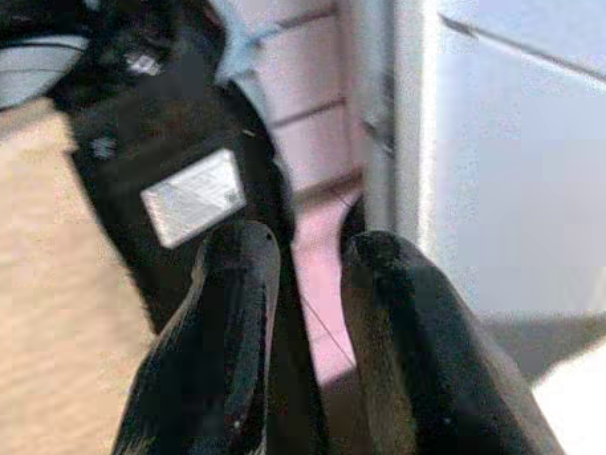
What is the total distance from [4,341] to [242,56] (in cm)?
24.6

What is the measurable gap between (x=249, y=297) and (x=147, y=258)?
310 mm

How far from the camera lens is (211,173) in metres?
0.391

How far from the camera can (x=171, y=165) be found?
0.365 metres

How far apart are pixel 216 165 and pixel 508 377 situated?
33.7cm

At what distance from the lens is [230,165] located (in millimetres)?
399

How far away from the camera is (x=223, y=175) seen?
399 millimetres

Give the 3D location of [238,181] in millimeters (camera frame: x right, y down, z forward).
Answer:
(-50, -36, 410)

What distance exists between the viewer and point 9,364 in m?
0.314

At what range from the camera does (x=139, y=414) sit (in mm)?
62

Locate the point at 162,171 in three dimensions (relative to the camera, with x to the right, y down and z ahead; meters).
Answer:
(-0.096, -0.038, 0.361)

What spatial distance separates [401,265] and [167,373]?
0.037 m

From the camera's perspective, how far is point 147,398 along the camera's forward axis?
2.48 inches

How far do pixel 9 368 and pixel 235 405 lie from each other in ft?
1.014

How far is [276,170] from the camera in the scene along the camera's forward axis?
1.423 ft

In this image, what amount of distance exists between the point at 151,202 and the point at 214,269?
11.80 inches

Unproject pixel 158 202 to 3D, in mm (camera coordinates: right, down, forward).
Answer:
(-100, -18, 366)

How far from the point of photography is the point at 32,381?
327 millimetres
